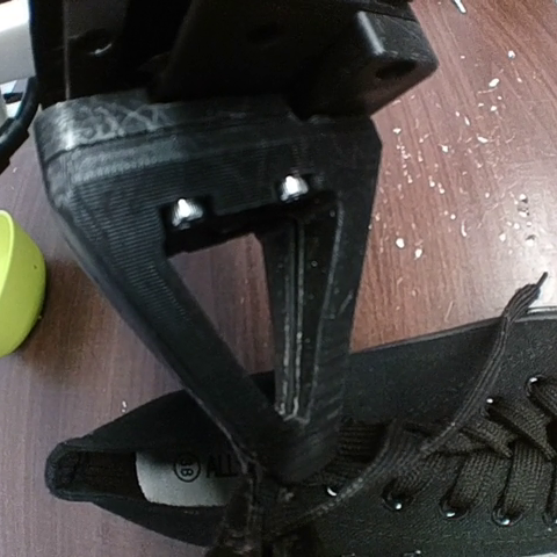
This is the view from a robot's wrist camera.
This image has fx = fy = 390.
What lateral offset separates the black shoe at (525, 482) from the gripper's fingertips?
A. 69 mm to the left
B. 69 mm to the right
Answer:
B
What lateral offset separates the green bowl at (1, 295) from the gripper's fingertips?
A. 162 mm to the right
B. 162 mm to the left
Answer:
B
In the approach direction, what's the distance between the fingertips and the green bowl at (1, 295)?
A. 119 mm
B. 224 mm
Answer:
A
